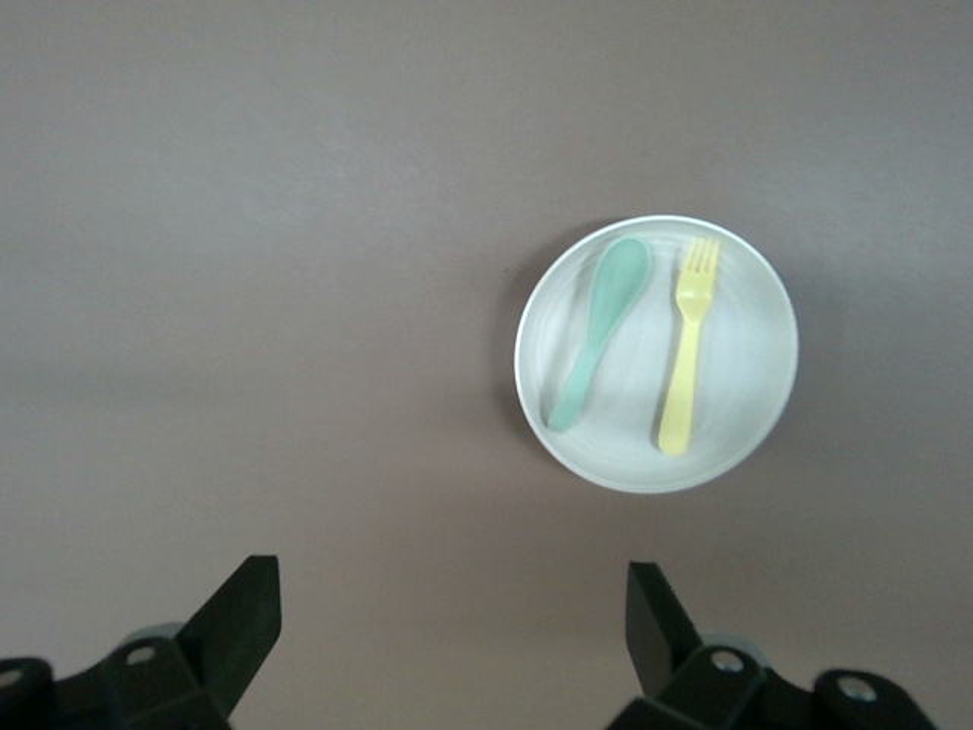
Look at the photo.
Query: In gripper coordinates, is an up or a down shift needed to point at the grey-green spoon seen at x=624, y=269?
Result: up
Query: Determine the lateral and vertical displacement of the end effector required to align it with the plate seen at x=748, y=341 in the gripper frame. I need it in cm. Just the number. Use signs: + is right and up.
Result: +20.0, +6.1
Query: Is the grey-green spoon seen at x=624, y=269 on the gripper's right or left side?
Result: right
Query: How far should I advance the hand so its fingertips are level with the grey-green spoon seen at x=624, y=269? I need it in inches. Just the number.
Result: 10.2
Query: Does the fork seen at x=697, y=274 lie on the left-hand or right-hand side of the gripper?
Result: right
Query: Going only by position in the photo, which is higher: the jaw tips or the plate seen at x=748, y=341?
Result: the plate seen at x=748, y=341
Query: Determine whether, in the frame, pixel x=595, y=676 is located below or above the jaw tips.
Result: below
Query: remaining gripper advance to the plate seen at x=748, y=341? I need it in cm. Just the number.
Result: 27.5
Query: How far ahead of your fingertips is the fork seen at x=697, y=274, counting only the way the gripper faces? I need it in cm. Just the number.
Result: 26.6
